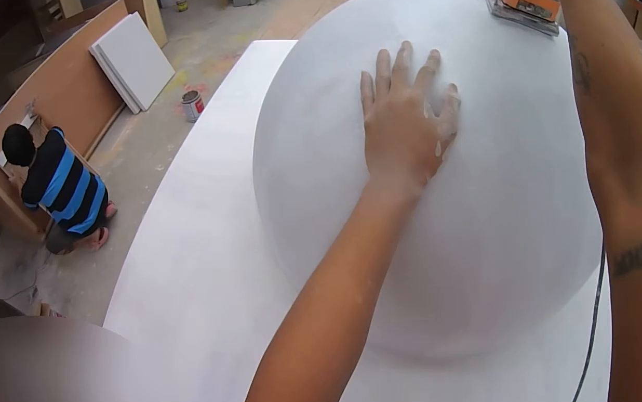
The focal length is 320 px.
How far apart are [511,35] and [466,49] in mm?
79

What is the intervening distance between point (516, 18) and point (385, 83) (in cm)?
22.6

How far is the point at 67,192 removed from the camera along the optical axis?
1363 mm

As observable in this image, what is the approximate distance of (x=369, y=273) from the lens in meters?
0.26

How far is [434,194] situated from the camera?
0.34 m

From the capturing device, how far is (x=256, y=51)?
1.27 m

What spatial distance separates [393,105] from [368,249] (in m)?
0.16

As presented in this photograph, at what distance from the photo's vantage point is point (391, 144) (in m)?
0.32

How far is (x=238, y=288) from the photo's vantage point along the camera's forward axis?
59.1cm

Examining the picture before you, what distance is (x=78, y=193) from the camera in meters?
1.38

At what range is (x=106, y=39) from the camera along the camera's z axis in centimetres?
198.7

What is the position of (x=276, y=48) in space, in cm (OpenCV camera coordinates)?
(-20.3, -64.9, 124.8)

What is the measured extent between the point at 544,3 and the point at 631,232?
1.177 ft

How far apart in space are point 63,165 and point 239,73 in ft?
3.67

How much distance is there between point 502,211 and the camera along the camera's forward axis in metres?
0.32

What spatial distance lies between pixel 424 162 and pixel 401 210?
58 mm

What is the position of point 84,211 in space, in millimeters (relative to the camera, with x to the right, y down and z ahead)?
(-1363, 58, 1454)

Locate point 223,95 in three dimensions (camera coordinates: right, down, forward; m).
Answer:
(-0.359, -0.377, 1.073)
